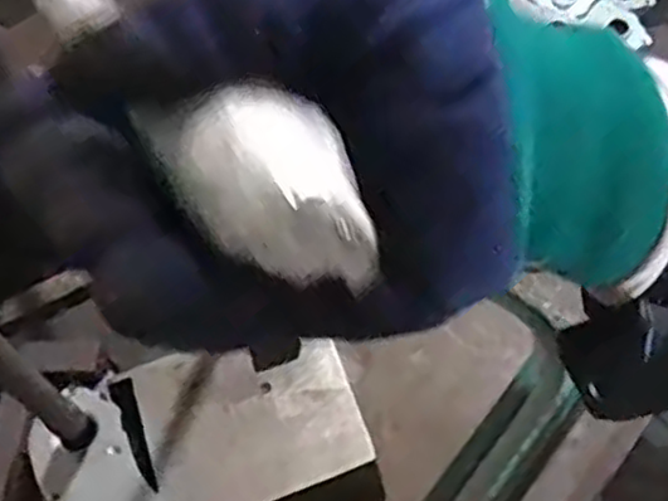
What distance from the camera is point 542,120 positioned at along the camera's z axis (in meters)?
0.210

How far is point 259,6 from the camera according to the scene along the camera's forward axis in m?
0.195

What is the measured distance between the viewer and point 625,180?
0.740 feet

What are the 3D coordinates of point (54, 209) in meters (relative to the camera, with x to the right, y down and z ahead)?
(-0.060, -0.009, 0.196)

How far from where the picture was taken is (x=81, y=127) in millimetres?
202

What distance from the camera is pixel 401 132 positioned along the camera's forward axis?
8.02 inches

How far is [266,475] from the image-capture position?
53.0 cm

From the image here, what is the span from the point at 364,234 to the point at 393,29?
0.051 meters

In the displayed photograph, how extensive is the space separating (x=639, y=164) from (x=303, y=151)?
95mm

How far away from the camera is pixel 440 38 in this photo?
0.662ft

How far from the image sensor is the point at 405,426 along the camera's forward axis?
23.86 inches

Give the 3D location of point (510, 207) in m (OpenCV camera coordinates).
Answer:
(0.044, -0.011, 0.208)

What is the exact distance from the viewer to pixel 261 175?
0.186m

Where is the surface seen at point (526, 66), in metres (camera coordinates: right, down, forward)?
(0.047, -0.045, 0.207)
